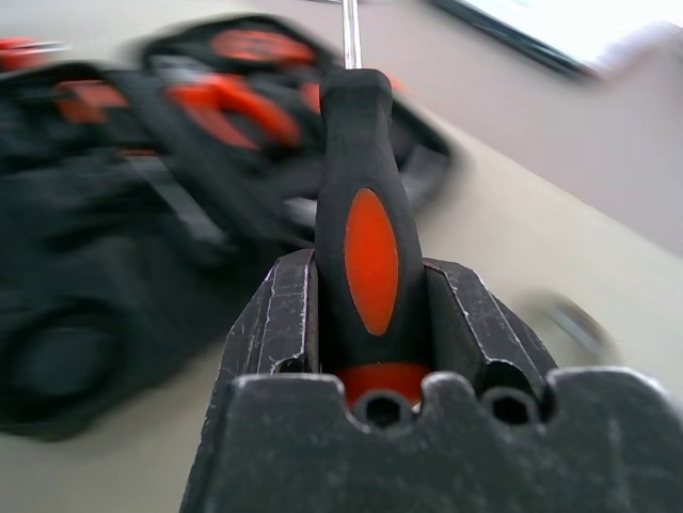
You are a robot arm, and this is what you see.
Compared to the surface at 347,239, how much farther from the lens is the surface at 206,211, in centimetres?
15.0 centimetres.

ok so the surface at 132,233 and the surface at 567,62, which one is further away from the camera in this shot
The surface at 567,62.

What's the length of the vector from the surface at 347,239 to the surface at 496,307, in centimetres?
3.0 centimetres.

